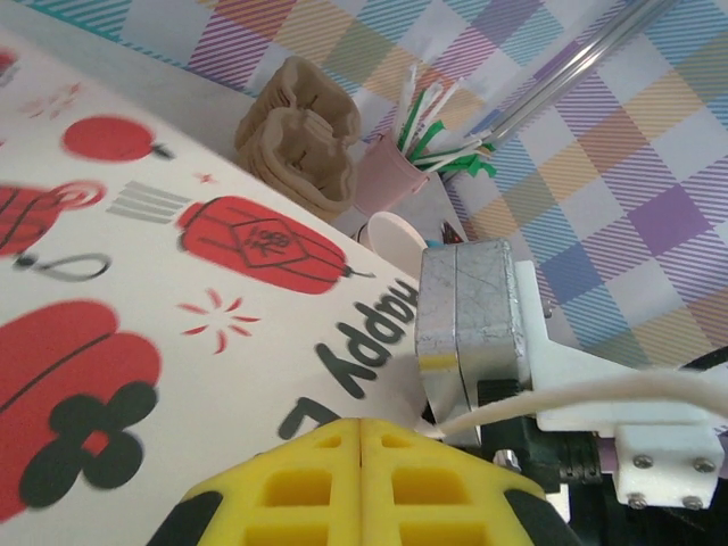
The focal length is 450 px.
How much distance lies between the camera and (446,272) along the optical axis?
0.367ft

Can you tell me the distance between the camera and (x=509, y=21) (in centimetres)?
72.0

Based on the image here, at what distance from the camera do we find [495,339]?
94 mm

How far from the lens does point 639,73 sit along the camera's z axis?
30.22 inches

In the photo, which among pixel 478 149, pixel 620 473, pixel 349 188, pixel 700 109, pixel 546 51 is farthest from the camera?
pixel 546 51

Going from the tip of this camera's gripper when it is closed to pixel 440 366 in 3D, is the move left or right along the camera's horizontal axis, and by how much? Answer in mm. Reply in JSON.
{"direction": "right", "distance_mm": 17}

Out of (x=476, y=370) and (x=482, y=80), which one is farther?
(x=482, y=80)

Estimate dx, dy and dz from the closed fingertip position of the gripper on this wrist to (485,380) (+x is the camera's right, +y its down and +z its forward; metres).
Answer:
(0.027, -0.012, 0.003)

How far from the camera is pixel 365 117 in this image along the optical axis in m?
0.81

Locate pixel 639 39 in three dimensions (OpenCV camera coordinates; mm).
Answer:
(493, -411, 772)

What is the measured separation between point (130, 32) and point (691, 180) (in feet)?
2.77

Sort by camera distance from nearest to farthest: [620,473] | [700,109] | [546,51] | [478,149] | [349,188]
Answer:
[620,473], [349,188], [478,149], [700,109], [546,51]

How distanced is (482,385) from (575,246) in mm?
824

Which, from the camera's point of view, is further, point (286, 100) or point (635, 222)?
point (635, 222)

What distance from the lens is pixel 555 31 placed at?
769mm

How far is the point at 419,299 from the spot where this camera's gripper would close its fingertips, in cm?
3.6

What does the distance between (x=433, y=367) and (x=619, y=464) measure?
1.55 inches

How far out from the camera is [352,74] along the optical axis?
2.361 feet

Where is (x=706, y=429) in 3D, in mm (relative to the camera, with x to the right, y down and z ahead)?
(63, 28, 79)

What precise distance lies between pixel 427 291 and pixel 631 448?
52mm

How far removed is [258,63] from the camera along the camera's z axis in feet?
2.13

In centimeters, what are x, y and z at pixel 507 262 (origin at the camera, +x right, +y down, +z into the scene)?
(3.7, -0.3, 11.0)

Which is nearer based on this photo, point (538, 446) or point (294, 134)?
point (538, 446)

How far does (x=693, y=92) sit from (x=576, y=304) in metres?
0.39

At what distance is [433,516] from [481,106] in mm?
936

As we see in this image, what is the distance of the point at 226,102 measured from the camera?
0.62 meters

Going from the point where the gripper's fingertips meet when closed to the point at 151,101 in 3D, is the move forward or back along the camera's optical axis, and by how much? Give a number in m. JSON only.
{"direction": "forward", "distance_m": 0.435}
